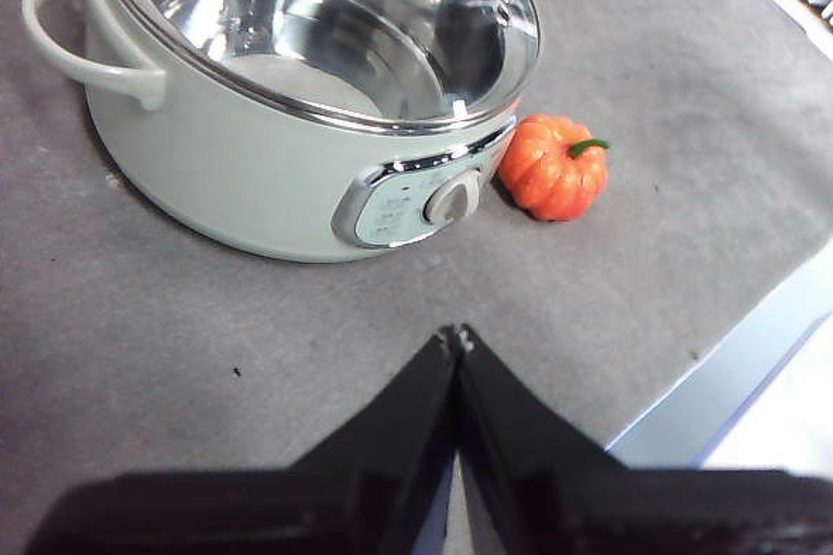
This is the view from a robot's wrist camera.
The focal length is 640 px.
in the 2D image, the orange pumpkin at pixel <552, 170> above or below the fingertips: above
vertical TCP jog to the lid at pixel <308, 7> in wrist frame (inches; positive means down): -2
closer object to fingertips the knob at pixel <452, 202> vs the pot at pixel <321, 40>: knob
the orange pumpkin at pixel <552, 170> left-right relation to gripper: right
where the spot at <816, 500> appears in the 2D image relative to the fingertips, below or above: below
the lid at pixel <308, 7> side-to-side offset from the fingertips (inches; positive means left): 4
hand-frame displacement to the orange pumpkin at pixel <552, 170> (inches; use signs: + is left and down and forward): [-3, 2, 13]
